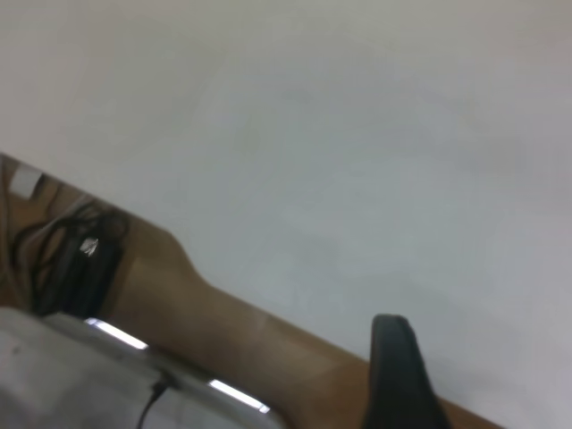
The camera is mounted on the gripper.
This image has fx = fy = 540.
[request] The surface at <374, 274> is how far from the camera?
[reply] 428 millimeters.
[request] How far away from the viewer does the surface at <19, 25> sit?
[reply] 493 millimeters.
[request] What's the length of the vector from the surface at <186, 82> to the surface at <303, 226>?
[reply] 163 millimeters.
